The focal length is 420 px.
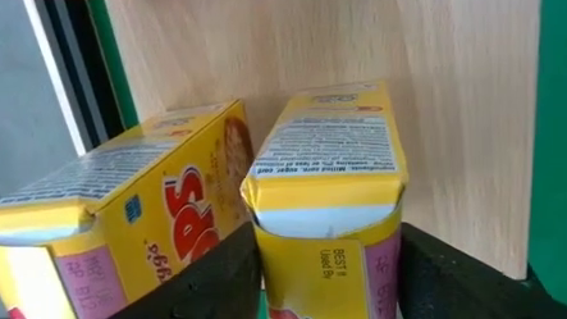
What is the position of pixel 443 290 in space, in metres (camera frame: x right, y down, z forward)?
(0.029, 0.024, 0.074)

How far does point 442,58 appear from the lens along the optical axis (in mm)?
186

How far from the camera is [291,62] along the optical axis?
0.648 feet

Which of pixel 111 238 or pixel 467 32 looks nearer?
pixel 111 238

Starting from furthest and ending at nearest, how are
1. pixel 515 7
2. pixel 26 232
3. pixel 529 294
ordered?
pixel 515 7 → pixel 26 232 → pixel 529 294

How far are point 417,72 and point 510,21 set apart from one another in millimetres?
43

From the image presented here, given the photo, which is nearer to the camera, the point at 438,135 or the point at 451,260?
the point at 451,260

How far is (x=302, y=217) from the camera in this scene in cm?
8.6

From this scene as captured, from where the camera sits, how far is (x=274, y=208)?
8.7cm

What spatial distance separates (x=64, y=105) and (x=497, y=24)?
0.818 feet

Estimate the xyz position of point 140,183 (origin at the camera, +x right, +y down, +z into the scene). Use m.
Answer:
(-0.041, 0.007, 0.118)

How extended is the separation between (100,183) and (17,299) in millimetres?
35

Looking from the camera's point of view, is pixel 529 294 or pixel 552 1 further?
pixel 552 1

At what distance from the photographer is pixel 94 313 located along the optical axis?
10.6cm

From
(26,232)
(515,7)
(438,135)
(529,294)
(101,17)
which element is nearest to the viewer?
(529,294)

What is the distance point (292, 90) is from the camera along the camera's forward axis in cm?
20.2

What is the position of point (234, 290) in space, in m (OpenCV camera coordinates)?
(-0.008, 0.023, 0.072)

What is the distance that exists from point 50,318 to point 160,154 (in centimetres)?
5.5

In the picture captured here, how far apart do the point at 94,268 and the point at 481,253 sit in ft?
0.632

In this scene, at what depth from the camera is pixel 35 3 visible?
241 millimetres

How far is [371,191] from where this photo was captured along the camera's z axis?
85mm

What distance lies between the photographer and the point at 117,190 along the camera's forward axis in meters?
0.111

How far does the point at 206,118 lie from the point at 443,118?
110mm
